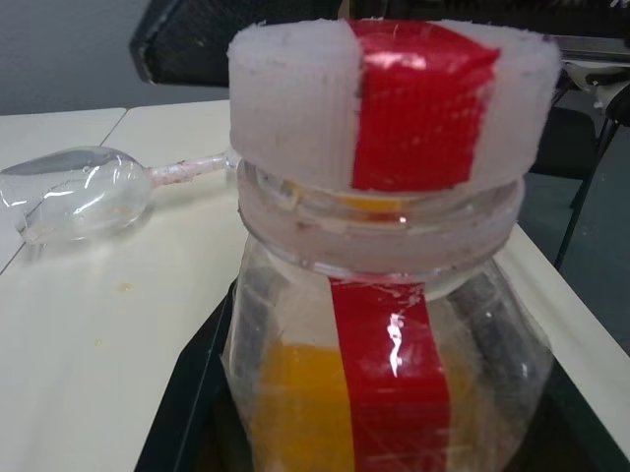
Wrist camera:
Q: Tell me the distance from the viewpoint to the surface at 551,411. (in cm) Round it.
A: 6 centimetres
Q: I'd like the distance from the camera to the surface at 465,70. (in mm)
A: 61 millimetres
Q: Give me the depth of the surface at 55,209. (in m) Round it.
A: 0.31 metres
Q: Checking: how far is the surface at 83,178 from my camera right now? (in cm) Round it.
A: 31 centimetres
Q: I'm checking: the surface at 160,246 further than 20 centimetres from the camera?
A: yes
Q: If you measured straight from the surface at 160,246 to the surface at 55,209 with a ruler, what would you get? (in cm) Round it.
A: 9 centimetres
